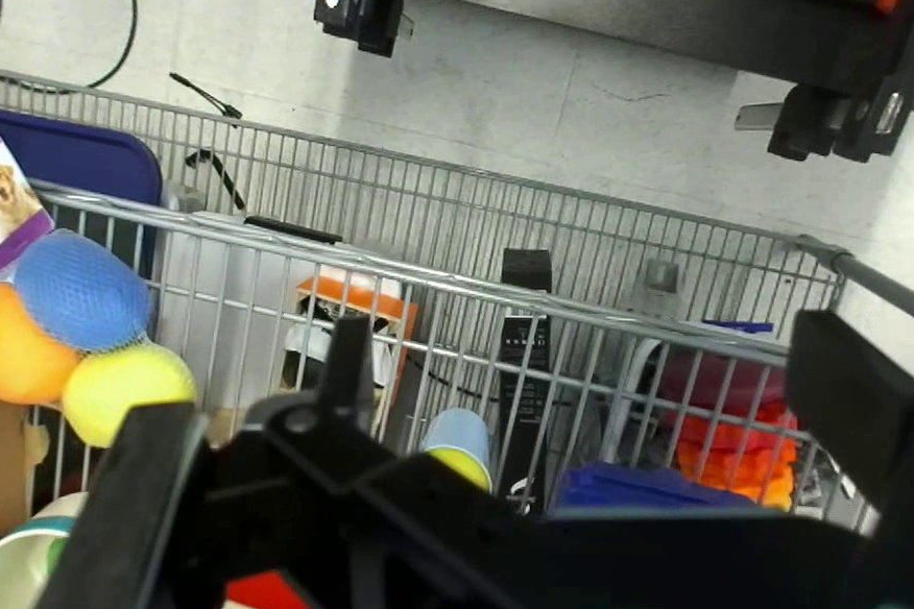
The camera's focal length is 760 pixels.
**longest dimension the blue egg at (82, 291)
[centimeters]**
8.4 centimeters

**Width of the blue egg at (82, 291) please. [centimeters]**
5.8 centimeters

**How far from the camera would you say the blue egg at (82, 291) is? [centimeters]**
44.6 centimeters

